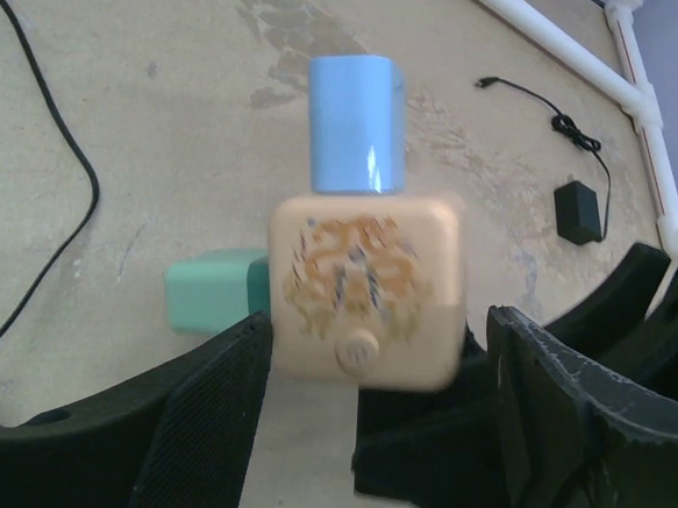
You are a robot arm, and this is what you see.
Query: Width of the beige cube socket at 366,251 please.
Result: roughly 54 millimeters
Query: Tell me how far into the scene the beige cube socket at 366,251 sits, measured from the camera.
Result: roughly 140 millimeters
